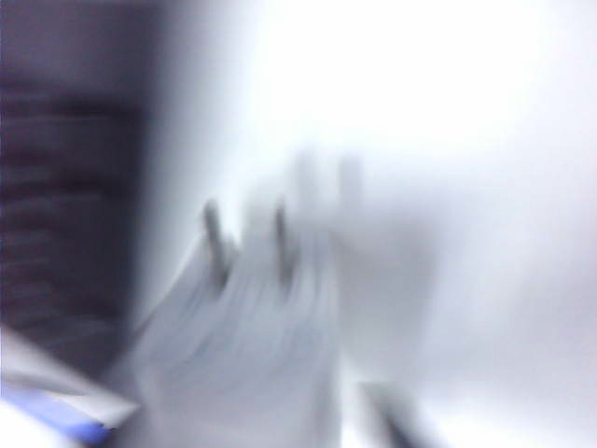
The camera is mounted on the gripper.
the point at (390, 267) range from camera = 3.7 inches.
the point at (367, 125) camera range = 3.2 inches.
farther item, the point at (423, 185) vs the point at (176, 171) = The point at (176, 171).
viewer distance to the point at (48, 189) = 4.0 inches.
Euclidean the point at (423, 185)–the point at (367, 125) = 0.6 inches.
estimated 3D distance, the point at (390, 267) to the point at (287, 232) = 1.0 inches.
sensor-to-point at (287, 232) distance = 3.8 inches.
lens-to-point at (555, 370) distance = 3.5 inches.
